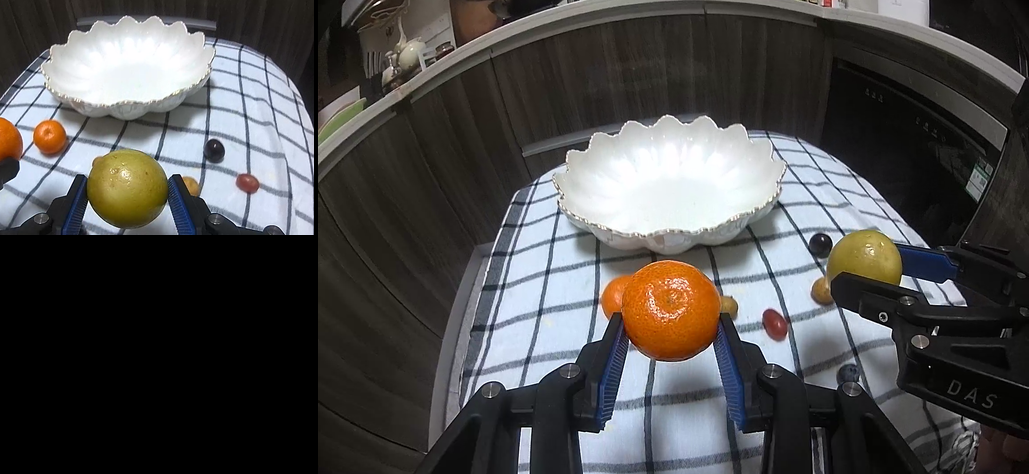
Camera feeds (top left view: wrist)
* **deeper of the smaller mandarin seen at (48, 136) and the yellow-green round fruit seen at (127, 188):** smaller mandarin
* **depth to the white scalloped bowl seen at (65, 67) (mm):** 360
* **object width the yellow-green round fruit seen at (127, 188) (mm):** 43
